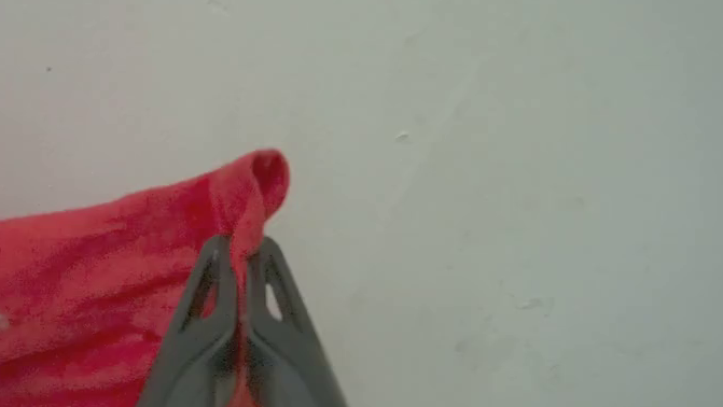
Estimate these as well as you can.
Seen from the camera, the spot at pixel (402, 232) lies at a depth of 19.5cm.
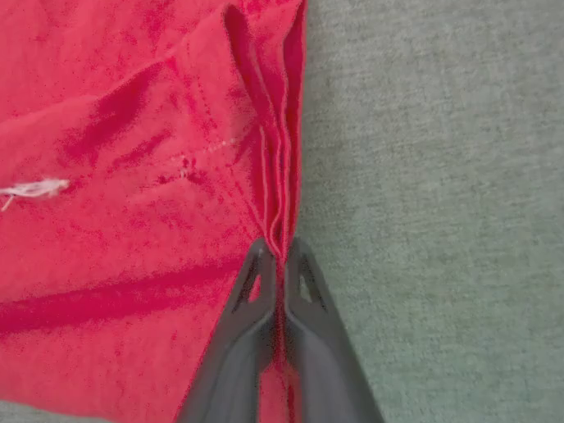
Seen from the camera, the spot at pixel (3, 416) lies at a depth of 14.0cm.
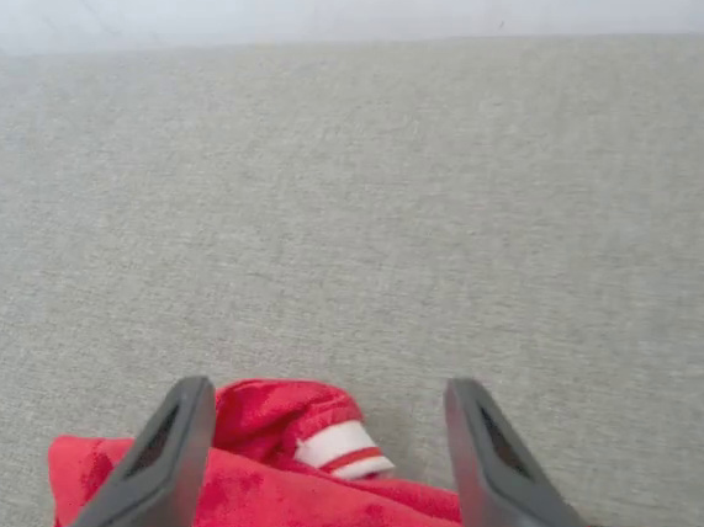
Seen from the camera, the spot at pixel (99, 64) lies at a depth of 45.8cm.
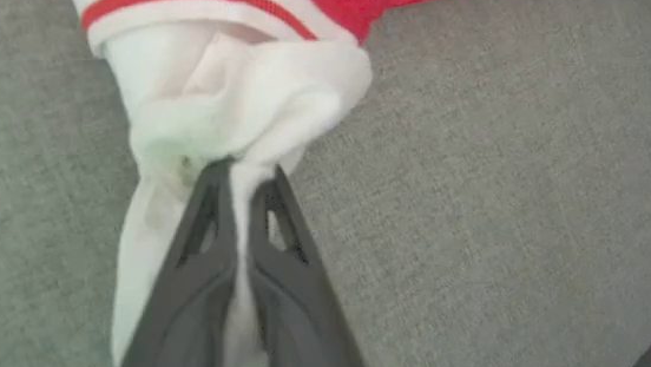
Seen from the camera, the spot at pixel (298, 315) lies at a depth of 7.2cm.
